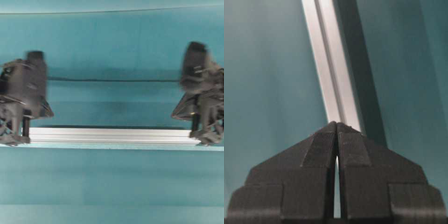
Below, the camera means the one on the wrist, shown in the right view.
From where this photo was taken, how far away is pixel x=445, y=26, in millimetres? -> The range from the camera to pixel x=445, y=26 is 330 millimetres.
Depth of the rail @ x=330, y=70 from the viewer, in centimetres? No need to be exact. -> The range from the camera to the rail @ x=330, y=70 is 30 centimetres.
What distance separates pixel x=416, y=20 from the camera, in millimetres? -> The distance from the camera to pixel x=416, y=20 is 334 millimetres.
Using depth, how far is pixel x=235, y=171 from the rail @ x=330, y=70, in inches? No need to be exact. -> The distance of pixel x=235, y=171 from the rail @ x=330, y=70 is about 7 inches.
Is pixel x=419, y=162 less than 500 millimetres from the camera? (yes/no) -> yes
